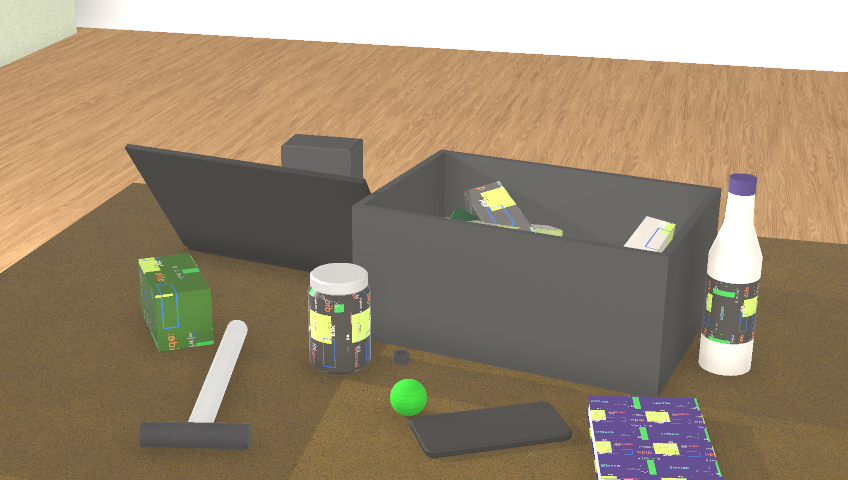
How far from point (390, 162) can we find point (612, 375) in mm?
3025

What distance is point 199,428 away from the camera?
50.94 inches

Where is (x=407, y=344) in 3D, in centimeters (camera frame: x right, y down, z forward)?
(-2.0, 12.6, 153.1)

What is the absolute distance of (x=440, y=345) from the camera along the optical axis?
1512 millimetres

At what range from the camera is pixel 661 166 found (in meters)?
4.389

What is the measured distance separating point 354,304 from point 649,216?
0.421 meters

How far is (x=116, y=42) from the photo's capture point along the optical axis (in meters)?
6.224

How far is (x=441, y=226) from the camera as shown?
4.786 feet

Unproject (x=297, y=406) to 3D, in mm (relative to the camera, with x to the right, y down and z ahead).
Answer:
(-138, 182, 1392)

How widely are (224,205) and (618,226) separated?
20.48 inches

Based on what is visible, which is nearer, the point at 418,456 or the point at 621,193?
the point at 418,456

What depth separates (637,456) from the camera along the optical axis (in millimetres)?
1253

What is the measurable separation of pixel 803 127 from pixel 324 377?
380.7cm

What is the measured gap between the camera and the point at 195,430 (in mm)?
1292

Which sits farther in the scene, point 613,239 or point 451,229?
point 613,239

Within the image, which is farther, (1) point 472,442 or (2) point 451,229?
(2) point 451,229

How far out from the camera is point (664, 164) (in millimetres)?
4411
